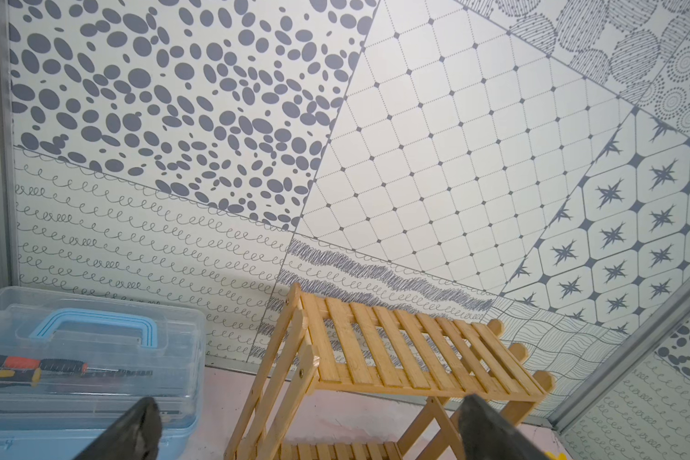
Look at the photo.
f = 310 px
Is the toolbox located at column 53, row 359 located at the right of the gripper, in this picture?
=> no
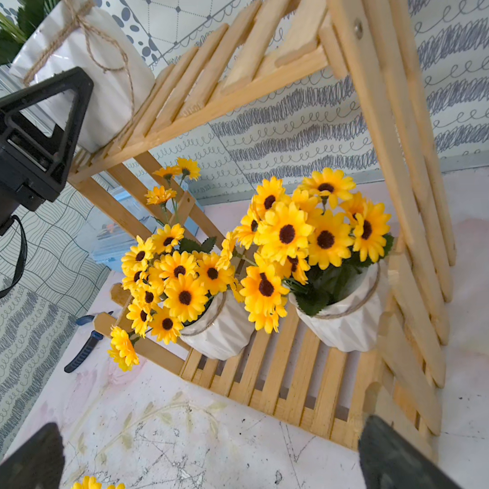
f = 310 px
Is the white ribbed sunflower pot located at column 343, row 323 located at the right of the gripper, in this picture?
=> yes
